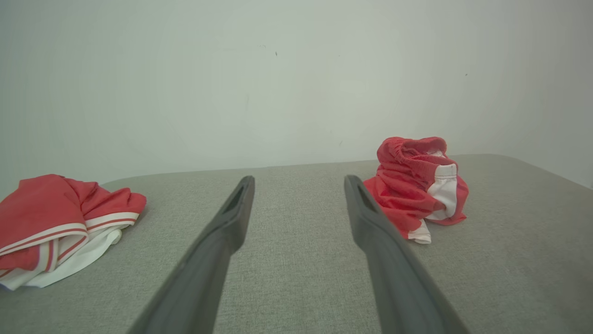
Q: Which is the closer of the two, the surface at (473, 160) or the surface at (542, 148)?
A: Between the surface at (542, 148) and the surface at (473, 160), the nearer to the camera turns out to be the surface at (473, 160).
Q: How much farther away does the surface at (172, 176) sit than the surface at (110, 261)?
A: Compared with the surface at (110, 261), the surface at (172, 176) is farther from the lens by 22.2 cm.
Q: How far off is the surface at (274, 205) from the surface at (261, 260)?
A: The Euclidean distance from the surface at (261, 260) to the surface at (274, 205) measures 10.8 cm.
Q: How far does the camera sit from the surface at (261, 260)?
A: Looking through the camera, the surface at (261, 260) is about 26.1 cm away.
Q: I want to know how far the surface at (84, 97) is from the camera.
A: The distance from the camera to the surface at (84, 97) is 55.1 cm.
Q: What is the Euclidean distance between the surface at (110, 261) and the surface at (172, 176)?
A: The actual distance between the surface at (110, 261) and the surface at (172, 176) is close to 24.9 cm.
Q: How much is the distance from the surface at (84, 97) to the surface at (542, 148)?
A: Measured in 3D, the distance from the surface at (84, 97) to the surface at (542, 148) is 149.6 cm.
